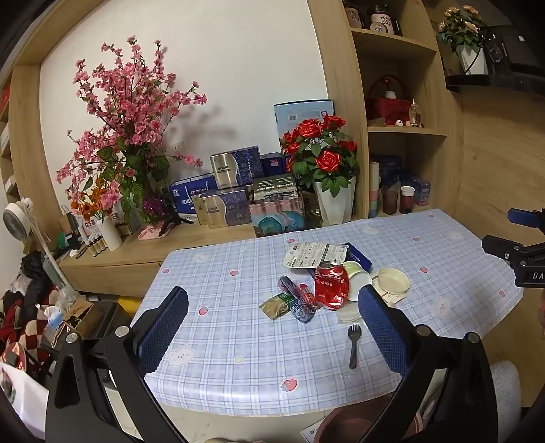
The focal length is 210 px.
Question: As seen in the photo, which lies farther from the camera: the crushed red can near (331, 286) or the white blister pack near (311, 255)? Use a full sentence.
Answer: Of the crushed red can near (331, 286) and the white blister pack near (311, 255), the one sitting further away is the white blister pack.

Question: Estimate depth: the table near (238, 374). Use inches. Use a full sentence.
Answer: The distance between the lens and the table near (238, 374) is 12.9 inches.

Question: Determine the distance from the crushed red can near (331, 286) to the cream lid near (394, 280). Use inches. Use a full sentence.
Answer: The crushed red can near (331, 286) and the cream lid near (394, 280) are 7.5 inches apart.

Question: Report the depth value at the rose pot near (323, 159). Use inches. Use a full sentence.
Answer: Along the camera's viewing axis, the rose pot near (323, 159) is 24.7 inches out.

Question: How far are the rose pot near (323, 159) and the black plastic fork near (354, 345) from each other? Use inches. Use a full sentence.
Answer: Measured in 3D, the distance from the rose pot near (323, 159) to the black plastic fork near (354, 345) is 20.8 inches.

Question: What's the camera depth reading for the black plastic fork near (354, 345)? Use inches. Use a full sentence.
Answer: The photo places the black plastic fork near (354, 345) at a depth of 13.6 inches.

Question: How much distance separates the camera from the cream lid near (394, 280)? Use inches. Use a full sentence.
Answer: From the look of it, the cream lid near (394, 280) is 18.1 inches from the camera.

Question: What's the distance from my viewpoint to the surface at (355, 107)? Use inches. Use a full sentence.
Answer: The photo places the surface at (355, 107) at a depth of 23.9 inches.

